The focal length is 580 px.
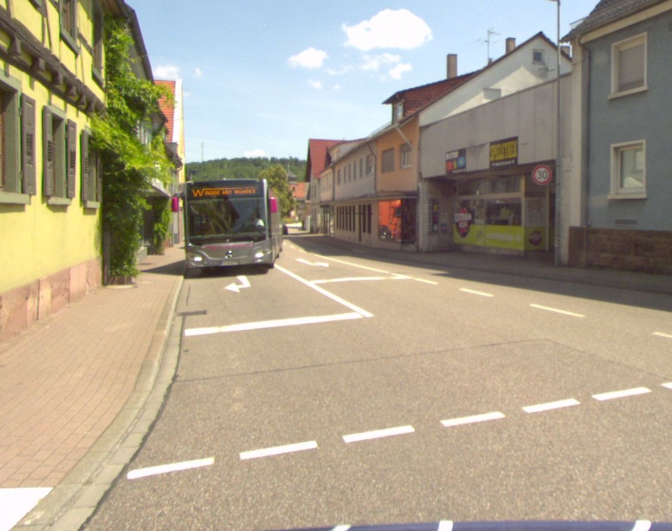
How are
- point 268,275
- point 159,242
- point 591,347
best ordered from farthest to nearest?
1. point 159,242
2. point 268,275
3. point 591,347

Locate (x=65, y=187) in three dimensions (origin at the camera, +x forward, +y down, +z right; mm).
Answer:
(11419, -1412, -4598)

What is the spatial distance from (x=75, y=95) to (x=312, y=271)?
29.5 feet

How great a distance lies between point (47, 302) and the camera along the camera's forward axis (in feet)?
34.5

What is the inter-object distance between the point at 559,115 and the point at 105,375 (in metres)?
14.3

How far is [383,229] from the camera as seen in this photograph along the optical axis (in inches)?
1373

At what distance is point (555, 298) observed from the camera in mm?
11362

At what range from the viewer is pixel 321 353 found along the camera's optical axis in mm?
7756

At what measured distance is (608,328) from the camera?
798cm

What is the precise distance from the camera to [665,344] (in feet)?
22.3

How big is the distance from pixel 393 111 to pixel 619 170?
70.2 feet

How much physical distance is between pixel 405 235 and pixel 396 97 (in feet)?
25.4

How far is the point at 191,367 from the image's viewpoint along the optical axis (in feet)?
24.9

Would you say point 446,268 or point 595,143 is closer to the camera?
point 595,143

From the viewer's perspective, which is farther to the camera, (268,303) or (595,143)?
(595,143)

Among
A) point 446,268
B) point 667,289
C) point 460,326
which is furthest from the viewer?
point 446,268

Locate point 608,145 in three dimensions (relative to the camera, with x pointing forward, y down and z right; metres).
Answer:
(14.54, -3.22, 7.45)

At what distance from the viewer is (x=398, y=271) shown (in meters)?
19.6

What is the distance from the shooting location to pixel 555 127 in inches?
662

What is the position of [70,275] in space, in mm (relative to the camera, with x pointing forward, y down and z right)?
(12028, 155, -4706)

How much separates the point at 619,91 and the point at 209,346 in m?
12.1

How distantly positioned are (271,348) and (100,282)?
325 inches

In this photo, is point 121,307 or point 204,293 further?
point 204,293
